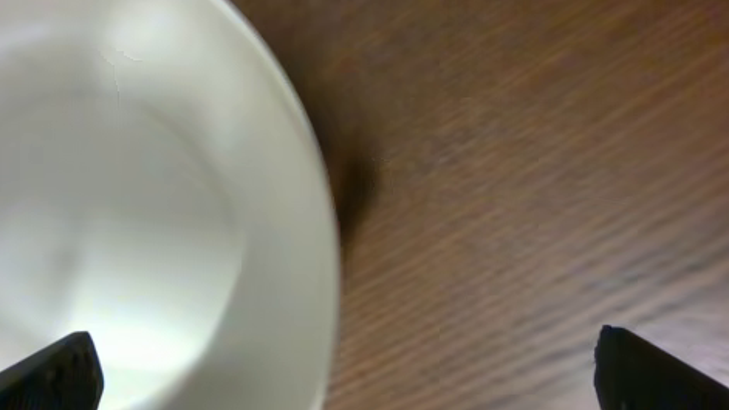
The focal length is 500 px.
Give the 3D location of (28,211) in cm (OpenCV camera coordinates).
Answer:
(-12.8, 0.2, 18.3)

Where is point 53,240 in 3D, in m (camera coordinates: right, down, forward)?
(-0.117, 0.013, 0.183)

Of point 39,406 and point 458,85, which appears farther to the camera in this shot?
point 458,85

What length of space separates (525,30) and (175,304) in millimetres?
155

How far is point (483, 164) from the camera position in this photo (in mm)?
171

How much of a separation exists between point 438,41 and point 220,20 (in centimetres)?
7.4

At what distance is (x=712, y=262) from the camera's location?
16.7 centimetres

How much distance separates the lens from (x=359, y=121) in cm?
17.3

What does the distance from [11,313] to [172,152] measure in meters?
0.089

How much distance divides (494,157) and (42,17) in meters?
0.165

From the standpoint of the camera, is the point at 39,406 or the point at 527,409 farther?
the point at 527,409

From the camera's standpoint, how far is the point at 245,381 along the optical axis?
6.54 inches

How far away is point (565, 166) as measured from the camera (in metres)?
0.169

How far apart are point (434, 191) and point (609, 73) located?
0.069 metres

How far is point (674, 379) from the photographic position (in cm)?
7.8

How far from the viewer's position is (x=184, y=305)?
0.180 m

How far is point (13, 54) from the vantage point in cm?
18.0

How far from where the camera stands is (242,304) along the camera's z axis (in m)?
0.176

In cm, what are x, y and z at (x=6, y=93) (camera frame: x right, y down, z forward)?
(-13.8, -4.3, 18.2)

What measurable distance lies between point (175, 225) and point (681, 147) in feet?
0.568
